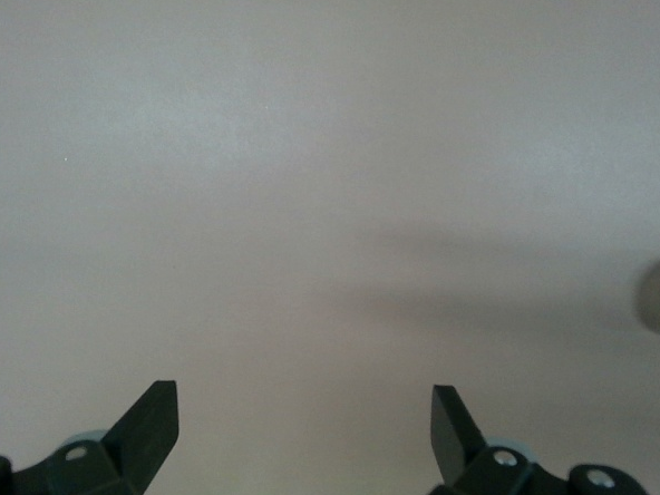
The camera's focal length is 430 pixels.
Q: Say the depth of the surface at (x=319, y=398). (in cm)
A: Roughly 64.5 centimetres.
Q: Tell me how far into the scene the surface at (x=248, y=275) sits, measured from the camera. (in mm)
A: Approximately 618 millimetres.
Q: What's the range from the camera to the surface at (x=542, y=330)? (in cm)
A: I'd say 62.3 centimetres.
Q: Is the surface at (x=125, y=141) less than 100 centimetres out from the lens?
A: yes
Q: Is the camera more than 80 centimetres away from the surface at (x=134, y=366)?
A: no
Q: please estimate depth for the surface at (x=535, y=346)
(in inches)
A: The camera is 24.7 inches from the surface at (x=535, y=346).
